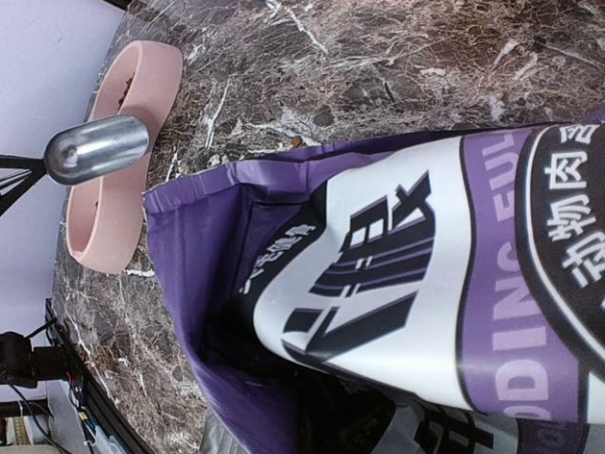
How far is the spot at <37, 205> from where the picture was taken? Tell me briefly. Answer: 21.2 inches from the camera.
From where the camera stands, is the spot at <170, 192> or the spot at <38, 200> closer? Tell me briefly. Answer: The spot at <170, 192>, I think.
Estimate how far from the lens the spot at <460, 9> is. Tell me briefly. Answer: Estimated at 6.6 inches.
Find the depth of the spot at <262, 365>. Answer in a sentence. Answer: I'd say 3.5 inches.
Estimate the real-world distance between the spot at <38, 200> and the spot at <170, 192>. Answer in a sentence. Answer: My estimate is 26.3 inches.
What is the distance between the spot at <262, 365> and the spot at <460, 9>, measured point to point? Tell me briefly. Answer: 9.1 inches or so.
need distance the spot at <37, 205> to the spot at <215, 259>
Tell me briefly. Answer: About 27.2 inches, straight-line.
How far does the camera sit from the spot at <215, 259>? Tell me briefly. Answer: 3.9 inches or so.
